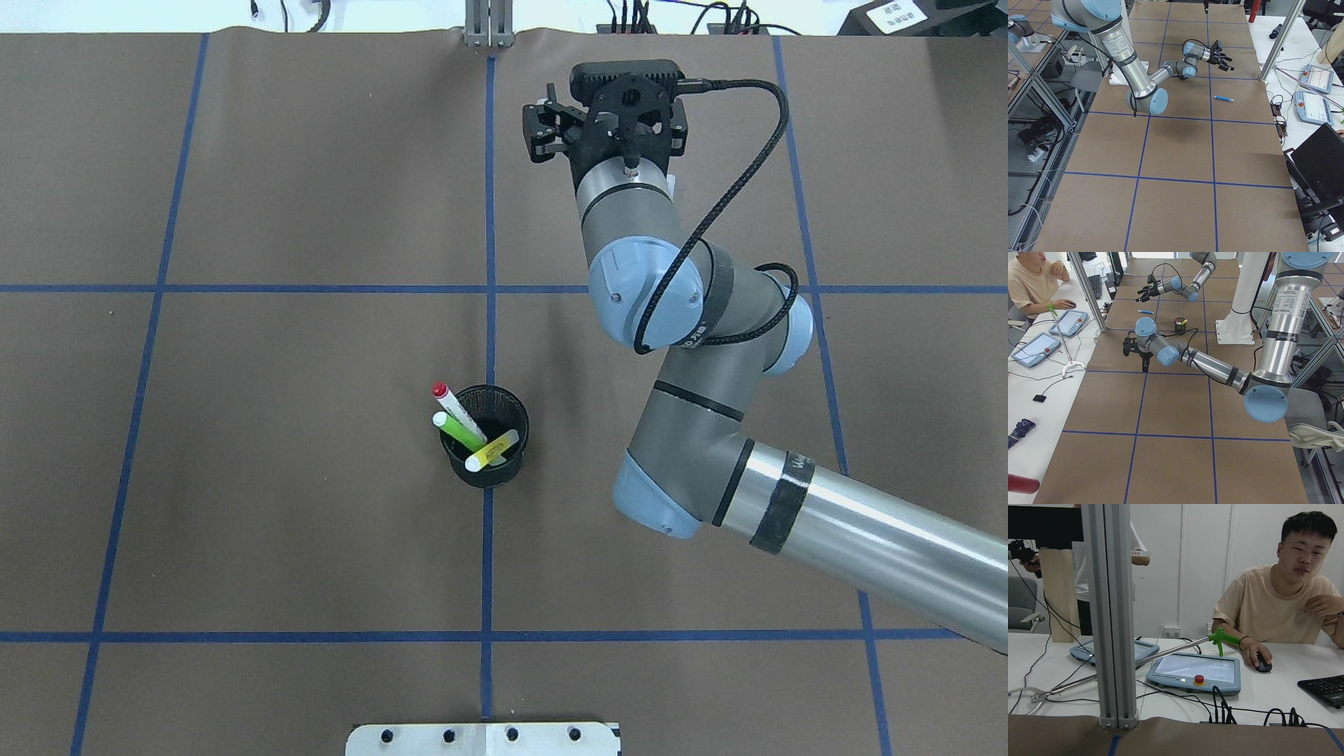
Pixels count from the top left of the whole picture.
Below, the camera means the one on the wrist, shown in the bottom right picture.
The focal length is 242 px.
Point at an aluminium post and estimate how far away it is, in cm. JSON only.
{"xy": [1116, 609], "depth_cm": 37.7}
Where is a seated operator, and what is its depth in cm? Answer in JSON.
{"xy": [1291, 614], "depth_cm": 109.3}
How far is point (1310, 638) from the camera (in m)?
1.149
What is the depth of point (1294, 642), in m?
1.155
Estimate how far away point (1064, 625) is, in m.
1.069
